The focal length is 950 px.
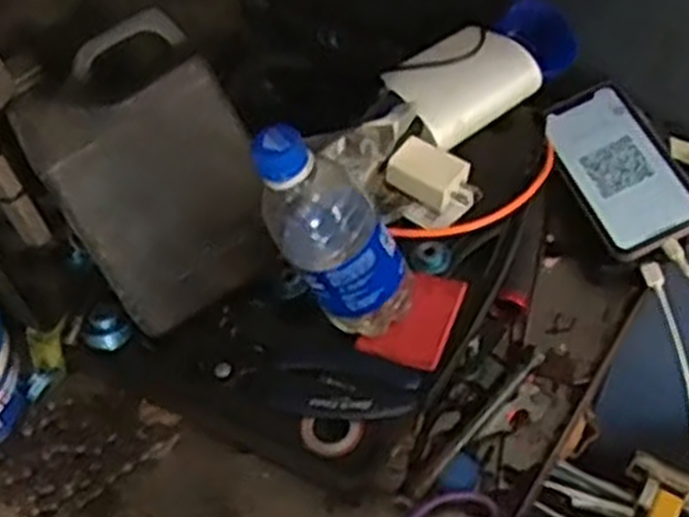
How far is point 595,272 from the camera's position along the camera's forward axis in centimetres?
73.2

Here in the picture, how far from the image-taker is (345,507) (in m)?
0.635

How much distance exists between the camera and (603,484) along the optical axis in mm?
1216

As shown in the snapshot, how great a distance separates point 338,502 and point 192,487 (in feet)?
0.333

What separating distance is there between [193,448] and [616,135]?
1.332 ft

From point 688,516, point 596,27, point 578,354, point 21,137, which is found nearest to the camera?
point 21,137

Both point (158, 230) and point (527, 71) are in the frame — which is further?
point (527, 71)

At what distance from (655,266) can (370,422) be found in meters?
0.252

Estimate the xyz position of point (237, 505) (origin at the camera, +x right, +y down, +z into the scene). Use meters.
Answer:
(-0.072, 0.165, 0.642)

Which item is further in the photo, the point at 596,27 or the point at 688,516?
the point at 688,516

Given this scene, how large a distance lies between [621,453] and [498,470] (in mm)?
625

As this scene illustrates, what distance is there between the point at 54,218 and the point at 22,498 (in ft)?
0.622

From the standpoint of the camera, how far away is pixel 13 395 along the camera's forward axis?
26.18 inches

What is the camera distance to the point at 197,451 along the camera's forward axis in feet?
2.179

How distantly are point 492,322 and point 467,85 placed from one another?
18.0cm

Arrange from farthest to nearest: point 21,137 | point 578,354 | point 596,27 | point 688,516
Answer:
point 688,516
point 596,27
point 578,354
point 21,137

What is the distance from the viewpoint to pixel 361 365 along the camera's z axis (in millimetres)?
627

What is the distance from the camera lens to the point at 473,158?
0.708m

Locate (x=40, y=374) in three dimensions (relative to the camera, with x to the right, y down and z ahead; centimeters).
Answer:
(-21.8, 8.4, 68.3)

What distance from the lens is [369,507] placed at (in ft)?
2.084

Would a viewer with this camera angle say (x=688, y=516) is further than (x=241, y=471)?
Yes

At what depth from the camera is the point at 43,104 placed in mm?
598

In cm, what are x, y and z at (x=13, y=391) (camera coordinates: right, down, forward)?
(-23.1, 9.3, 66.4)
